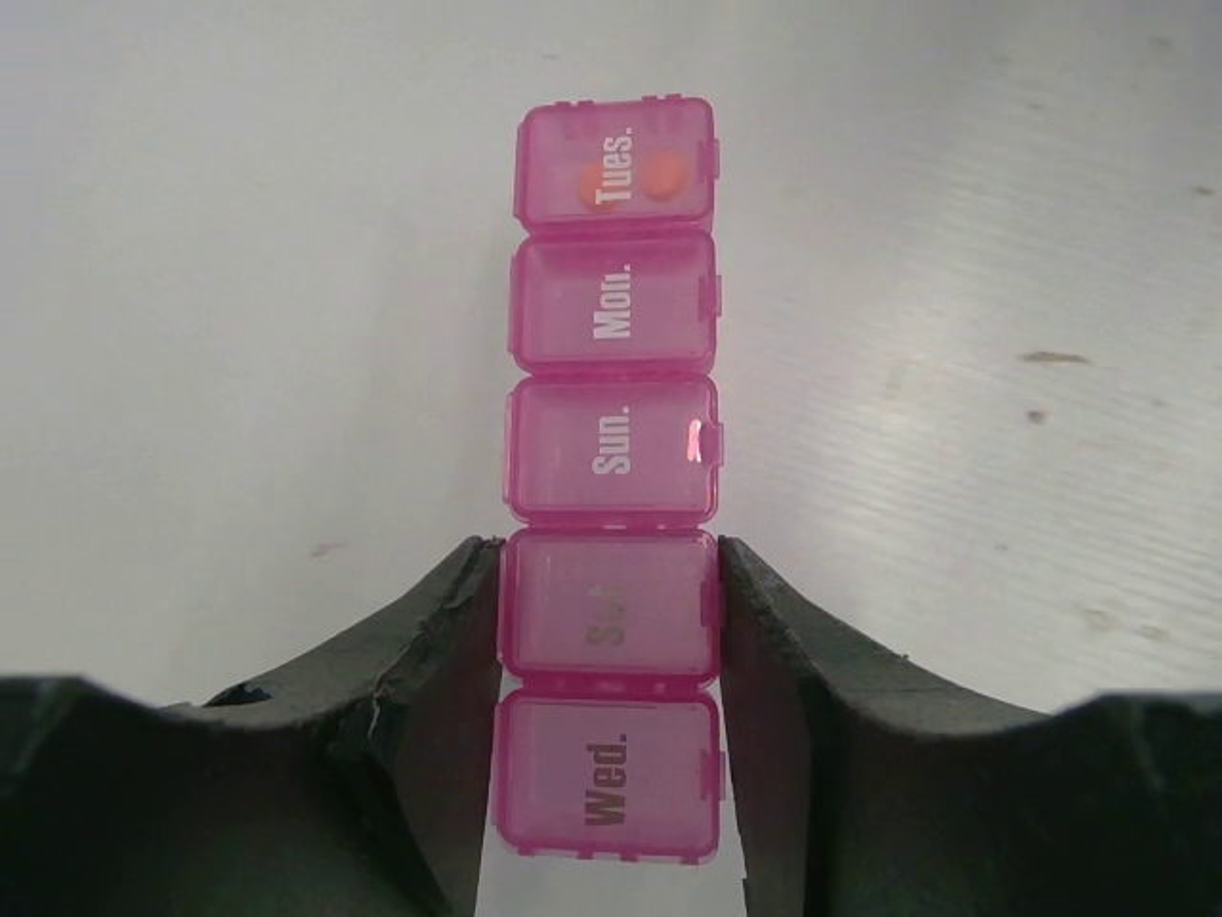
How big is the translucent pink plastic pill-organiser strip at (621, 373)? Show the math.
Physical size ≈ 13.9 cm
Endpoints: (606, 854), (630, 103)
Size in the image = sqrt((630 - 606)^2 + (854 - 103)^2) = 751 px
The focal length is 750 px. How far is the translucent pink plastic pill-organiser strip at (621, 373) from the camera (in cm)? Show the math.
Distance = focal length * physical size / size in the image = 750 * 13.9 / 751 = 13.9 cm
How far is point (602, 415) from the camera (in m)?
0.14
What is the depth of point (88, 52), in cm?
27.4
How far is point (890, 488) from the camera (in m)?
0.20
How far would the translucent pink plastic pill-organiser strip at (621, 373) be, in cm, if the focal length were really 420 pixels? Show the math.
Distance = focal length * physical size / size in the image = 420 * 13.9 / 751 = 7.8 cm
